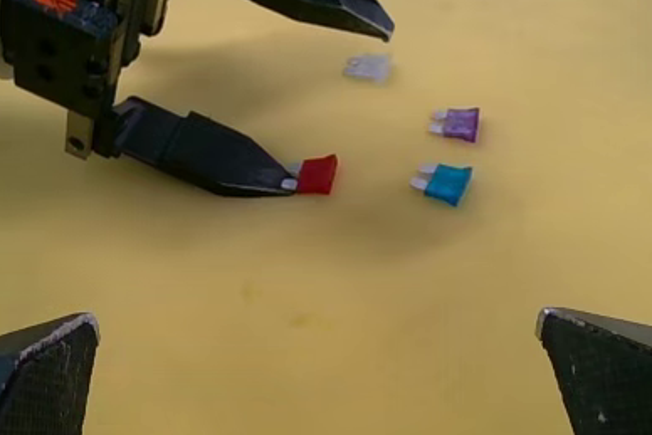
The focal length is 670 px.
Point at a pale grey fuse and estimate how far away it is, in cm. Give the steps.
Position in the image: (368, 66)
Endpoints: (343, 68), (390, 68)
Size in pixels = 390 - 343 = 47 px
Physical size ≈ 2.1 cm
Distance = focal length · physical size / size in pixels = 670 · 2.1 / 47 = 29.9 cm
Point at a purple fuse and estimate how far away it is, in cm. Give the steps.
Position in the image: (454, 123)
Endpoints: (431, 125), (478, 125)
Size in pixels = 478 - 431 = 47 px
Physical size ≈ 1.8 cm
Distance = focal length · physical size / size in pixels = 670 · 1.8 / 47 = 25.7 cm
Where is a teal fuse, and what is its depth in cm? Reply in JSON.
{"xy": [447, 185], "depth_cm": 23.3}
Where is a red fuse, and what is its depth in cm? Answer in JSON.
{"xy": [318, 173], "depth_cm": 24.0}
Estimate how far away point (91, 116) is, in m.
0.219
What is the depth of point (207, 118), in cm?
25.6
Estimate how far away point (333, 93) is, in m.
0.281
